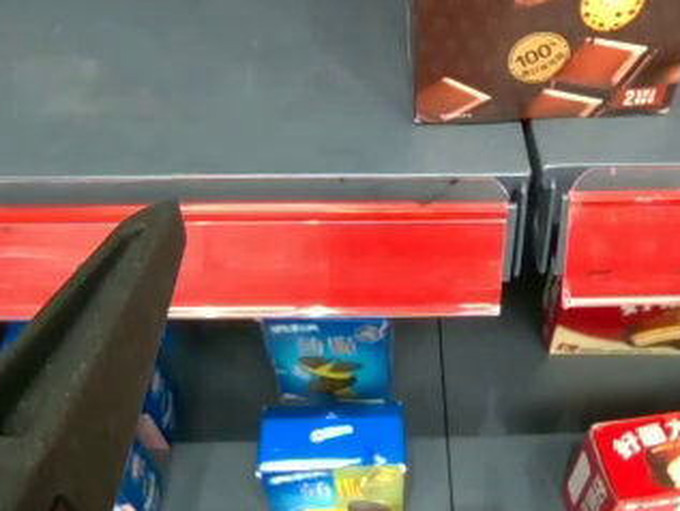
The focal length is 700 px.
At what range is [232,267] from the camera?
22.5cm

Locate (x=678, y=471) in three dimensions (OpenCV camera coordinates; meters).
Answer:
(0.212, 0.135, 0.417)

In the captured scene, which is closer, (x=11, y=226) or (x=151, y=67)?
(x=11, y=226)

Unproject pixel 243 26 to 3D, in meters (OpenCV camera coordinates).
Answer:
(-0.036, -0.088, 0.271)

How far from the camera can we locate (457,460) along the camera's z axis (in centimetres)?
53.3

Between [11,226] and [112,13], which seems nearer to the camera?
[11,226]

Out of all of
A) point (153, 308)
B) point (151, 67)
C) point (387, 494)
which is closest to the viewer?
point (153, 308)

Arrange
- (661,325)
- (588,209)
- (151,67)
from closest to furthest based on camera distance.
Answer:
(588,209), (151,67), (661,325)

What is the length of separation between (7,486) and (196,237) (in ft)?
0.50

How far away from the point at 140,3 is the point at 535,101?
0.548ft

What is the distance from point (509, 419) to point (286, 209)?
392mm

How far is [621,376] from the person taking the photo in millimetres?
556

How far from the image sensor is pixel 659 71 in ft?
0.67

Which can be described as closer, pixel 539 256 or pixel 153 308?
pixel 153 308

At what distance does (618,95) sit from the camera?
0.21 meters

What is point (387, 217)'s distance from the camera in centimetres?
21.1

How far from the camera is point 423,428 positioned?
55.1 cm

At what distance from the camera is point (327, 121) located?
233 mm

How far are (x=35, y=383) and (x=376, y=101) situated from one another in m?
0.17

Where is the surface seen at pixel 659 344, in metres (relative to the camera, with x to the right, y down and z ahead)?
(0.268, 0.075, 0.559)

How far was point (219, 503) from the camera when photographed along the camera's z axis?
515 millimetres

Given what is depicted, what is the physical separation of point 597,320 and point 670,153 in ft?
1.22

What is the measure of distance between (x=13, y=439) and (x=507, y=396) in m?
0.52
